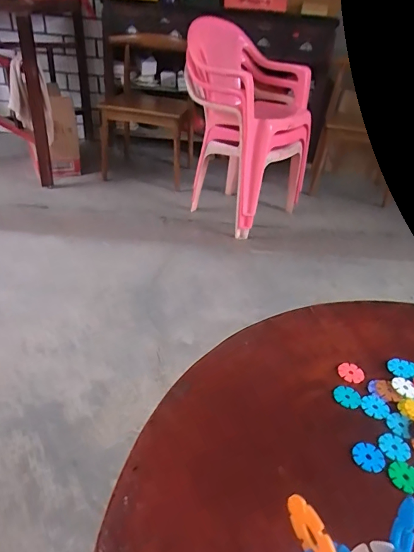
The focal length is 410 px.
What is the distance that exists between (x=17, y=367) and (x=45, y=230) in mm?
711

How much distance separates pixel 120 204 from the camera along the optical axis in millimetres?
1944

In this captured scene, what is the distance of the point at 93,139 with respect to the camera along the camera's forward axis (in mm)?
2696

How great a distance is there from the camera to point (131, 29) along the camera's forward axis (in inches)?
77.07

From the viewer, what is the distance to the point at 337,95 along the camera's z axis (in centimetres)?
223.0

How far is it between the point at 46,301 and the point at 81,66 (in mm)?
1644

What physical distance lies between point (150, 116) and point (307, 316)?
160.7cm

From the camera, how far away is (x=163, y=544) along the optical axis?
0.345m

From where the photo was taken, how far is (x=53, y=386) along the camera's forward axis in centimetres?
111.7

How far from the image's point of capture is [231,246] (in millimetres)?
1781

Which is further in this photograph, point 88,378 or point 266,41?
point 266,41

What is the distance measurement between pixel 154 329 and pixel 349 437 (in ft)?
2.975

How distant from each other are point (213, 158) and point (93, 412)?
1.827m

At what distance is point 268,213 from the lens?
6.373 feet

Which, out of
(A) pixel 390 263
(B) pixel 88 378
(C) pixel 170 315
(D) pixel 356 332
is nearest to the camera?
(D) pixel 356 332

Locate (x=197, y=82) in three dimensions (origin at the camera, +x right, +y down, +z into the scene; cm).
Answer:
(-3.9, -77.3, 164.9)

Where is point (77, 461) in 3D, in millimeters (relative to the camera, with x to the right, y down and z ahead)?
(-289, 415, 924)

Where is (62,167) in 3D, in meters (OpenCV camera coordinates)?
(-0.729, -0.548, 2.075)

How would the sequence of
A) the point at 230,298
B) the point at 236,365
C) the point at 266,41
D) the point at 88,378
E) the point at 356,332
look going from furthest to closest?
the point at 266,41, the point at 230,298, the point at 88,378, the point at 356,332, the point at 236,365

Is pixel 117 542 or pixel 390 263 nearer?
pixel 117 542

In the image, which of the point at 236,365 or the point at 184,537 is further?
the point at 236,365

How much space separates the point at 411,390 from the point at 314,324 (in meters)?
0.150

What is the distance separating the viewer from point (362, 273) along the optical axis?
1.600 m
